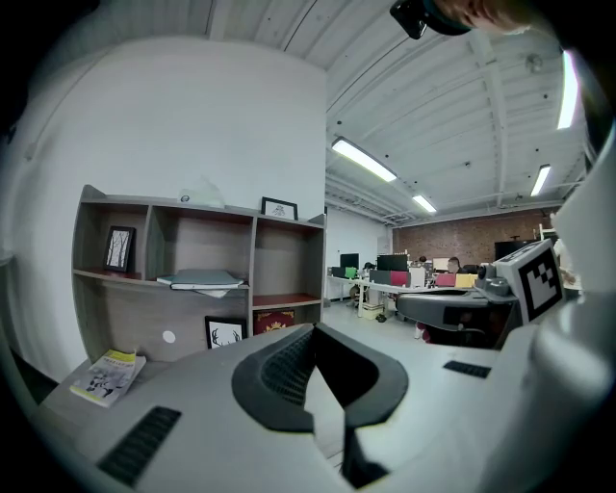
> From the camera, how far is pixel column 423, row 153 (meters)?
1.70
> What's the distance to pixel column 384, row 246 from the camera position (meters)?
4.83
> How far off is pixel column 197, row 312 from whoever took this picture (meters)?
0.42
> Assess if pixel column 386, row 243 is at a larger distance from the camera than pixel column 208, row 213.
Yep.
